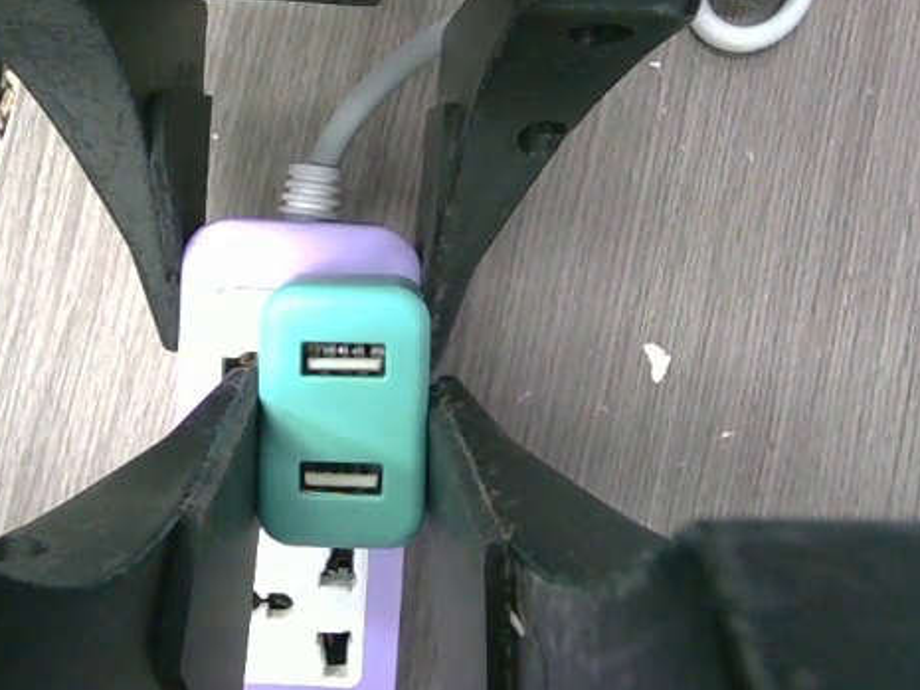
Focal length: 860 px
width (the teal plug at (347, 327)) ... 2.4 cm.
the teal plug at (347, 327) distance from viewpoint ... 12.6 cm.
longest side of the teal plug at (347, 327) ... 4.0 cm.
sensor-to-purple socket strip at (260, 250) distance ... 17.1 cm.
